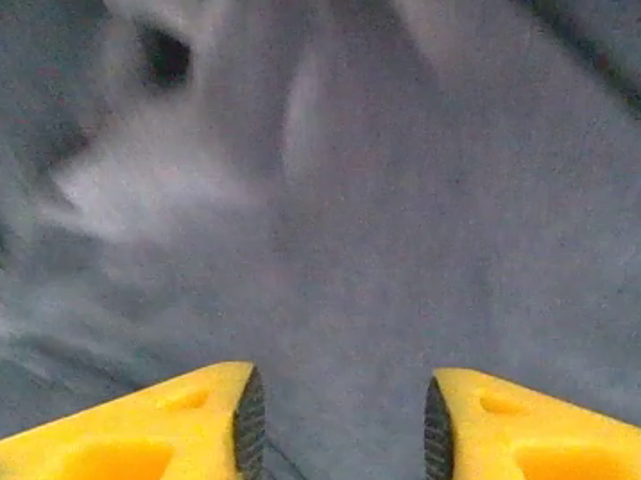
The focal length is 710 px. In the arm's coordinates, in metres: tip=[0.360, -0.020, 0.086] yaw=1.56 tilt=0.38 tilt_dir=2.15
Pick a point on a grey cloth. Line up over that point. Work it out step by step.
Grey cloth: at (543, 106)
Where the gripper would land: (243, 217)
Offset right in the picture ≈ 0.076 m
Offset up in the picture ≈ 0.022 m
Picture right, in the arm's axes = (cos(yaw), sin(yaw)) = (cos(1.56), sin(1.56)) = (0.011, 1.000)
Picture up, in the arm's axes = (-sin(yaw), cos(yaw)) = (-1.000, 0.011)
Move = offset right * picture right + offset up * picture up = 0.076 * (0.011, 1.000) + 0.022 * (-1.000, 0.011) = (-0.021, 0.076) m
Goal = tip + move = (0.360, -0.020) + (-0.021, 0.076) = (0.339, 0.056) m
Length of the move = sqrt((-0.021)^2 + 0.076^2) = 0.079 m
Lined up to begin with (within 0.02 m)? 0.079 >= 0.02, so no
